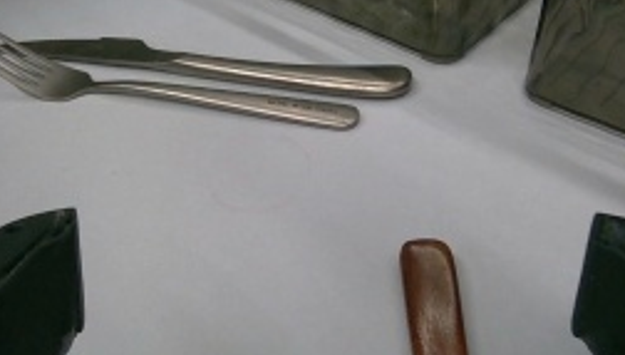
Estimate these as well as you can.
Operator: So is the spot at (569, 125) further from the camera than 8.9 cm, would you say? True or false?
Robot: True.
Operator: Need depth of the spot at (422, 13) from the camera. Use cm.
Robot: 22.6
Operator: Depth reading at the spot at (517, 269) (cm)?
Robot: 16.5
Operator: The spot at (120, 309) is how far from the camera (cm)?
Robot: 16.9
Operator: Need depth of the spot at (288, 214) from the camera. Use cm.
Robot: 18.8
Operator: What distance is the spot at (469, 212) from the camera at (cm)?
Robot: 18.1
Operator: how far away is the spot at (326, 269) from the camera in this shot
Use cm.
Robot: 17.2
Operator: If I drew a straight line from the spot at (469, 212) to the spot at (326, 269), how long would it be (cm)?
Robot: 5.1
